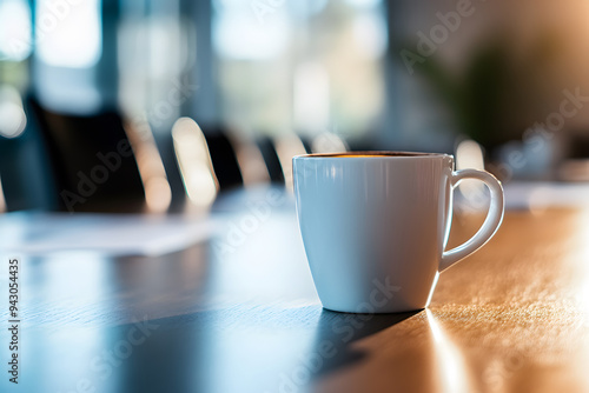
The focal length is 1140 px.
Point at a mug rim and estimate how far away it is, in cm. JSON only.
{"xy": [372, 155], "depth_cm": 62.6}
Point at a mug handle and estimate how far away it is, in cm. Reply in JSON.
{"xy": [488, 221], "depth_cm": 62.6}
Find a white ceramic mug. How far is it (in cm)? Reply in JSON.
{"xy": [383, 225], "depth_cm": 59.2}
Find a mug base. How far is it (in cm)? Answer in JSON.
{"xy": [376, 311], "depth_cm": 59.5}
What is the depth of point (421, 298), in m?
0.60
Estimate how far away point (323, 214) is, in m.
0.60
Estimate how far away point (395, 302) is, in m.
0.59
